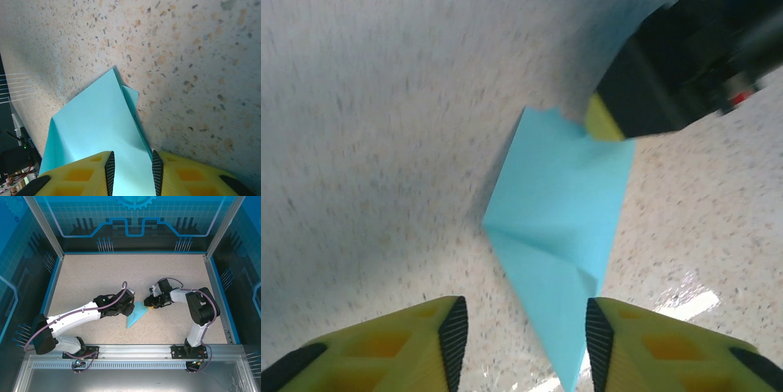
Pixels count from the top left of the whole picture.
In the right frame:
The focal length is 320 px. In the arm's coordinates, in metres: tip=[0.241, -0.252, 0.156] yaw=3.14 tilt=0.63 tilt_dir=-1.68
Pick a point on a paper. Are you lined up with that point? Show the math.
Paper: pixel (563, 221)
Spot straight below the gripper: (513, 271)
Gap right in the image ≈ 0.039 m
Gap up in the image ≈ 0.037 m
Image right, in the arm's axes = (cos(yaw), sin(yaw)) = (cos(3.14), sin(3.14)) = (-1.000, 0.002)
Image up, in the arm's axes = (-sin(yaw), cos(yaw)) = (-0.002, -1.000)
Move = gap right × image right + gap up × image up = 0.039 × (-1.000, 0.002) + 0.037 × (-0.002, -1.000) = (-0.039, -0.037) m
Goal = tip + move = (0.241, -0.252) + (-0.039, -0.037) = (0.202, -0.289) m
Length of the move = √((-0.039)² + (-0.037)²) = 0.054 m
Lined up (within 0.02 m)? 0.054 ≥ 0.02, so no
